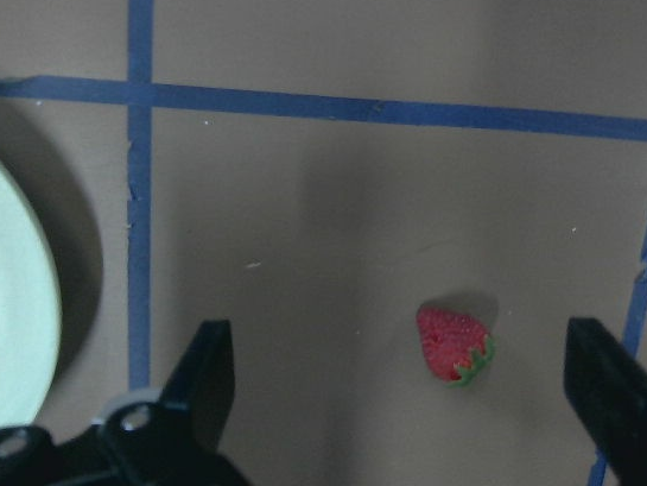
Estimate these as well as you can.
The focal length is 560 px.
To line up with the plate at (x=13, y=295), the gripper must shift left.
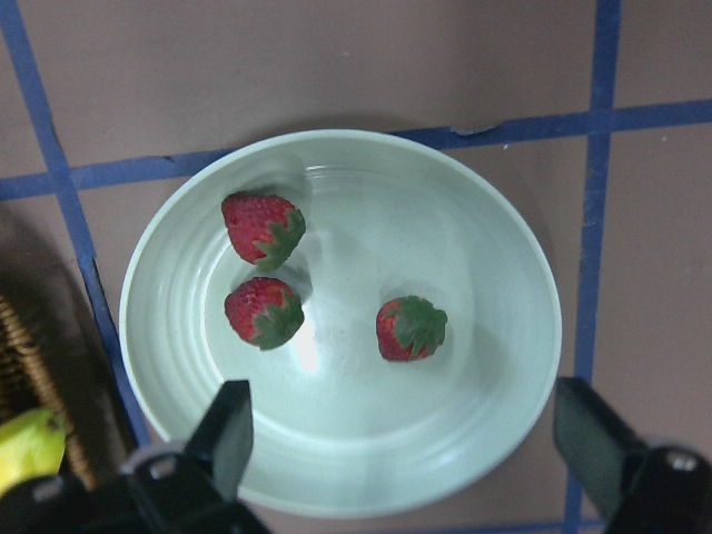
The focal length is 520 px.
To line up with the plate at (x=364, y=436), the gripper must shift left.
